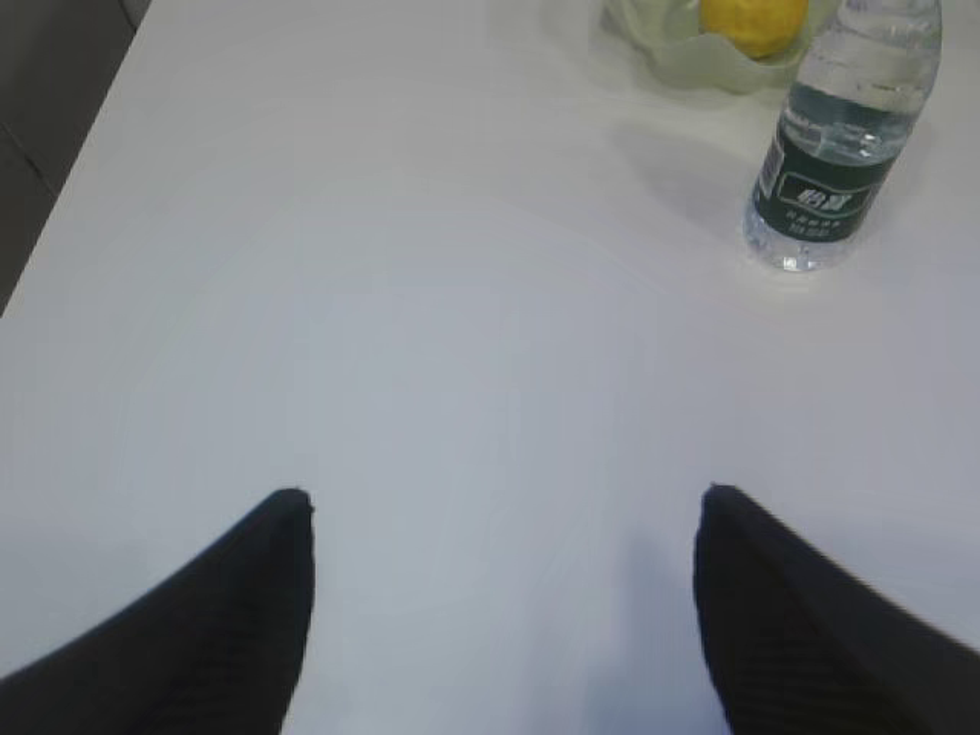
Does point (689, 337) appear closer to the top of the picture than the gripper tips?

yes

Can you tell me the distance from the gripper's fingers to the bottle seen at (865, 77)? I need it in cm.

approx. 29.3cm

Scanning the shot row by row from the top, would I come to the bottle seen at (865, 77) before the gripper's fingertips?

yes

